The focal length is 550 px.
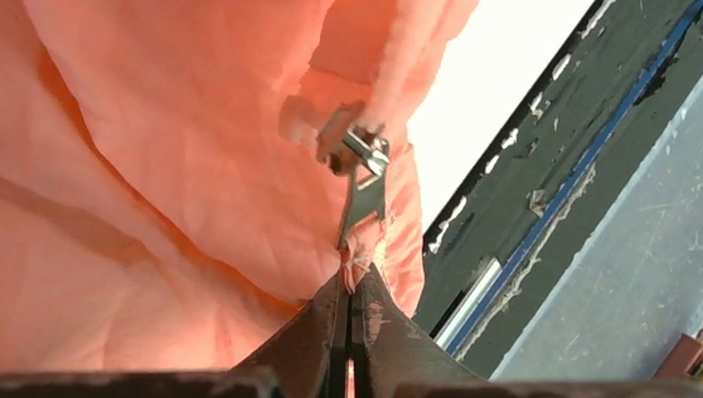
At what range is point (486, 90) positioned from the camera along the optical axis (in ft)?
0.614

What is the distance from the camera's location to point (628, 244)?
33.3 cm

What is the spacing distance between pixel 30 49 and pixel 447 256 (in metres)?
0.161

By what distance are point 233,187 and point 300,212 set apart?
0.65 inches

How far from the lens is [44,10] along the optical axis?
91 millimetres

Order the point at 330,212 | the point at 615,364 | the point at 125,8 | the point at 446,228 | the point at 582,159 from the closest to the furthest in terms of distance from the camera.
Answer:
the point at 125,8 → the point at 330,212 → the point at 446,228 → the point at 582,159 → the point at 615,364

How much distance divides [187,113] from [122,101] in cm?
1.3

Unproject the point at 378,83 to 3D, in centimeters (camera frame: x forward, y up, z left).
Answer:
(11.6, 2.4, -0.6)

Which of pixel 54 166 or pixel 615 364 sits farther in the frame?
pixel 615 364

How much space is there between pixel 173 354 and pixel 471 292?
0.451 feet

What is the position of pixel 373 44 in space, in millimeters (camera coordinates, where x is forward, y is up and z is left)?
(117, 33, -5)

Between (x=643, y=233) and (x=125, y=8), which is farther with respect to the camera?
(x=643, y=233)

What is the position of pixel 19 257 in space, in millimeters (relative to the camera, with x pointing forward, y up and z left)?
(108, -12, 66)

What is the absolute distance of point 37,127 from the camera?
9.8cm

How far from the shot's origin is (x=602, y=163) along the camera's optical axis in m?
0.260

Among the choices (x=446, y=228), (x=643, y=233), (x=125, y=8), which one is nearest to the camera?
(x=125, y=8)

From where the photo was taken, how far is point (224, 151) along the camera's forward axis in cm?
11.9

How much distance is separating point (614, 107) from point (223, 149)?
19.8 cm

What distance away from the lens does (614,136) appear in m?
0.254

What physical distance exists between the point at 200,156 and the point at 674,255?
404mm

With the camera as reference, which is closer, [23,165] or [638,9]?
[23,165]

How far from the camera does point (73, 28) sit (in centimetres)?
9.4

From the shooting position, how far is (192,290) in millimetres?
137
